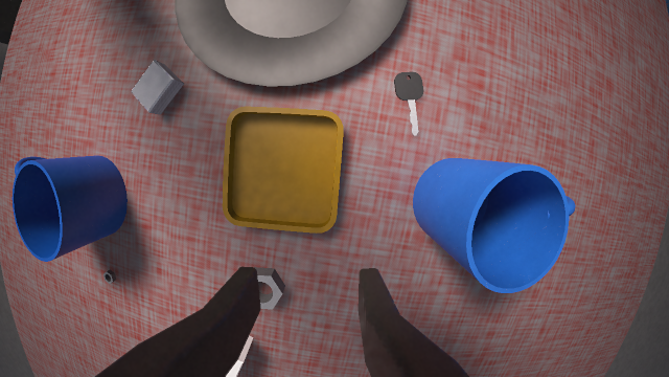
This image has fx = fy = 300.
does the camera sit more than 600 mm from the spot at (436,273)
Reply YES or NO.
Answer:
NO
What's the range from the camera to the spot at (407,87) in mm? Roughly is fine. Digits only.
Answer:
230
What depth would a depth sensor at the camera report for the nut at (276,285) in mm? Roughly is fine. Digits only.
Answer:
235
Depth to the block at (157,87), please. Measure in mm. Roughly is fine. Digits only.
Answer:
209
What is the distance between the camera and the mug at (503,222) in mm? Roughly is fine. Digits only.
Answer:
211
